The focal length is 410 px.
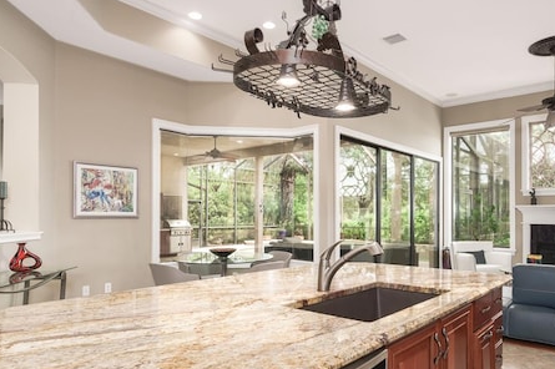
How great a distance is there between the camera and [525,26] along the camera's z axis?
424 centimetres

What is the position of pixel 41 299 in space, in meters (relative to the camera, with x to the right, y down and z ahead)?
(-2.17, 1.08, 3.99)

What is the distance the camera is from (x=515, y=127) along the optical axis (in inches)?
254

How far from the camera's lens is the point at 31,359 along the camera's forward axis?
1061mm

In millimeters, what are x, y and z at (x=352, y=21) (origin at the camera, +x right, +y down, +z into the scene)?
(779, -1664, 4287)

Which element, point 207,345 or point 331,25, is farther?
point 331,25

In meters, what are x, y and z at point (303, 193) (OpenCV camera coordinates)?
(0.33, 0.12, 5.10)

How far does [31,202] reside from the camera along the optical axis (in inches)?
149

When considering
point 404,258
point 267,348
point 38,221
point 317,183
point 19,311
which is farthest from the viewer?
point 404,258

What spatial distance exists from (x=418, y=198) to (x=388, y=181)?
0.99 m

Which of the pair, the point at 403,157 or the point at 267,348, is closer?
the point at 267,348

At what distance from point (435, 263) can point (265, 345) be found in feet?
21.6

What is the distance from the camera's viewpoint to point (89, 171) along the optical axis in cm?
424

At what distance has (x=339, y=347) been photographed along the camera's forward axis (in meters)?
1.11

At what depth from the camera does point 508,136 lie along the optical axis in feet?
21.7

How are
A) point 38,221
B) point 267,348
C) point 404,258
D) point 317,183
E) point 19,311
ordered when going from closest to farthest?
point 267,348, point 19,311, point 38,221, point 317,183, point 404,258

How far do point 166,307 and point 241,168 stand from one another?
3.67 metres

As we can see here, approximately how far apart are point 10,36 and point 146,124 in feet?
4.86

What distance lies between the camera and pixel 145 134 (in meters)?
4.70

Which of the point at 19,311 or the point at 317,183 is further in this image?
the point at 317,183

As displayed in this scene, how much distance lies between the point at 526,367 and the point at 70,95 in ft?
15.5

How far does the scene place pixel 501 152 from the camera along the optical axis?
669 cm

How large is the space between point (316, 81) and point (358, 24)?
10.1 ft
